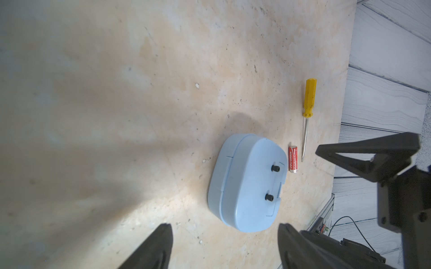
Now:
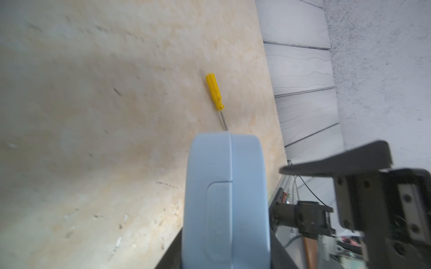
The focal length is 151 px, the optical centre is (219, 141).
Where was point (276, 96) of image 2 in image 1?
[342, 123]
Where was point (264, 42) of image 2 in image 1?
[349, 64]
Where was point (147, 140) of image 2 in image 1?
[259, 121]
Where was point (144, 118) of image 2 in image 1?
[263, 99]
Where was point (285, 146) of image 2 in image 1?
[335, 178]
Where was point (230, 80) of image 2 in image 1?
[318, 91]
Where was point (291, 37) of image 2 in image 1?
[383, 67]
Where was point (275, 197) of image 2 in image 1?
[315, 224]
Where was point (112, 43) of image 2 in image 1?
[264, 25]
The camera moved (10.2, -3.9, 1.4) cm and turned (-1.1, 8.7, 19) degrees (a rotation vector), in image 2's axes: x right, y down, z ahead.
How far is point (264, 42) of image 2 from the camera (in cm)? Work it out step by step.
In image 1: (349, 64)
Lens distortion: small, but non-square pixels can throw off triangulation
Depth: about 61.5 cm
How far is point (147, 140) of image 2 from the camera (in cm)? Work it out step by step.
In image 1: (259, 121)
Lens distortion: small
Corrected for the turn = (259, 121) rotated by (1.1, -8.7, -19) degrees = (227, 111)
Disparity in x = 227 - 147 = 80 px
Pixels from centre = 227 - 219 = 8 px
Depth = (focal length * move right - pixels from centre * move ahead) / disparity = (151 * 10.2 - 8 * 1.4) / 80 = (1540.2 - 11.2) / 80 = 1529 / 80 = 19.1 cm
